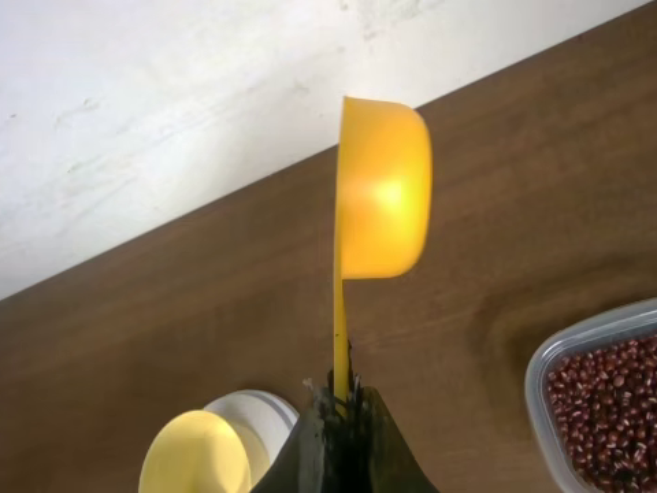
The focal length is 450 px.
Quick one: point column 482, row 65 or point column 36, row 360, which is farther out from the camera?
point column 36, row 360
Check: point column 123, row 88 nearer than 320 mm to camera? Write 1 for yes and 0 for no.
0
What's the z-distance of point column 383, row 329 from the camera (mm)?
approximately 427 mm
